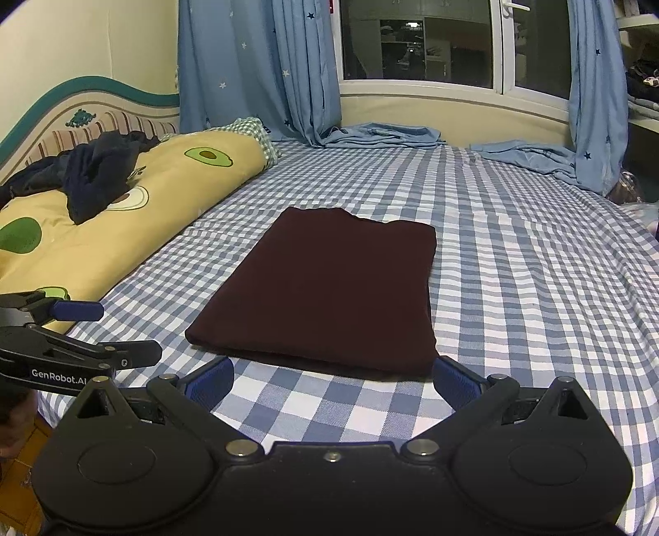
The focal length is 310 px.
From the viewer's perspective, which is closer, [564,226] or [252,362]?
[252,362]

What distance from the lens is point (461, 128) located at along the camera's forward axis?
1.227m

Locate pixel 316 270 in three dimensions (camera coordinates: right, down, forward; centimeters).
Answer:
(-2.4, -1.9, 42.5)

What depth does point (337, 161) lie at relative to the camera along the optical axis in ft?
3.476

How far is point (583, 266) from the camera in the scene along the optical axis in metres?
0.446

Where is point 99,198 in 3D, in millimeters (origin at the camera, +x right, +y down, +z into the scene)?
(-497, -181, 492)

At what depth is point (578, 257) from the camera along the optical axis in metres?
0.472

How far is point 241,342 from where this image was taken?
32.4 centimetres

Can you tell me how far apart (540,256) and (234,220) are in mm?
649

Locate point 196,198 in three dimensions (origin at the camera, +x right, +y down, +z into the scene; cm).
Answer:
(-33.9, -21.1, 68.1)

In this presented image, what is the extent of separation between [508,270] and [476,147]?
101.1 centimetres

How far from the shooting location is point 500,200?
704mm

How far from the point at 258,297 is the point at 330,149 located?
1035 millimetres

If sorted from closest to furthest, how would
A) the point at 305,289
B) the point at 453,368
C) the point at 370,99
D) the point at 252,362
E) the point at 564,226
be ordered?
the point at 453,368 < the point at 252,362 < the point at 305,289 < the point at 564,226 < the point at 370,99

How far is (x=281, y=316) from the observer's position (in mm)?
356

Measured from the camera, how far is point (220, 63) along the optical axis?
1235mm

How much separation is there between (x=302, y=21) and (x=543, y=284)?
1.333m

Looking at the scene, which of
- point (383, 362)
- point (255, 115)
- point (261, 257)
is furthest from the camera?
point (255, 115)

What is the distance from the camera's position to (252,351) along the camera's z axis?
32.2 cm

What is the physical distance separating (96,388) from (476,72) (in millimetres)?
1699

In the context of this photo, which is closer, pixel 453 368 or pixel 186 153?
pixel 453 368

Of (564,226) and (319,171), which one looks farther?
(319,171)

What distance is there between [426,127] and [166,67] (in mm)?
1429
